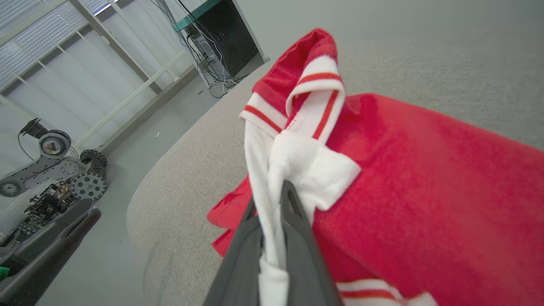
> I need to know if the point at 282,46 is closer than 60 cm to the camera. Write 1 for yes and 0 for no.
0
